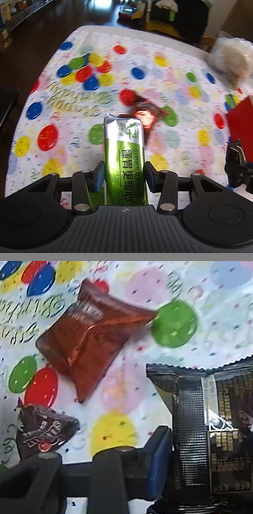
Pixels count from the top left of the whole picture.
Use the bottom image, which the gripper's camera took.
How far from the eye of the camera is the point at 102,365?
1.004 feet

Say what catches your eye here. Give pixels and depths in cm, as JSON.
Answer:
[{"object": "black wrapped snack", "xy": [216, 422], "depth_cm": 13.0}, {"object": "small dark candy packet", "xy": [44, 431], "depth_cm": 28.6}, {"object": "brown Oreo packet", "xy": [94, 333], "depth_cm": 28.6}]

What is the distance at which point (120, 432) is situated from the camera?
0.286m

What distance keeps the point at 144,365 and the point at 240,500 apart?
0.195 metres

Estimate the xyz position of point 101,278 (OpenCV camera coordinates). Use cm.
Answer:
(-3.1, -12.0, 37.8)

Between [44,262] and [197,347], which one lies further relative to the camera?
[44,262]

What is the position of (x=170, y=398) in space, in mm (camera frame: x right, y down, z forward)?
(18, 5, 141)

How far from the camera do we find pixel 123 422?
289 millimetres

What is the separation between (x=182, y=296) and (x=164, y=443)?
9.17 inches

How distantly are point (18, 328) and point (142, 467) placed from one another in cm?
32.9

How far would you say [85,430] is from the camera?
29.9cm

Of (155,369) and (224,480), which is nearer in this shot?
(224,480)

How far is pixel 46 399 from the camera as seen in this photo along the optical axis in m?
0.328

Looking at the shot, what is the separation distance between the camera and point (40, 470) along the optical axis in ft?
0.295

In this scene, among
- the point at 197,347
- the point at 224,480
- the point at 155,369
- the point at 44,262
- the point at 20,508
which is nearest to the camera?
the point at 20,508

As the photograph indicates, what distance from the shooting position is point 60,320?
297mm

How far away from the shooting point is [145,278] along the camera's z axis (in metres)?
0.355

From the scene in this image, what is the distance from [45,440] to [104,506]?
0.745 feet
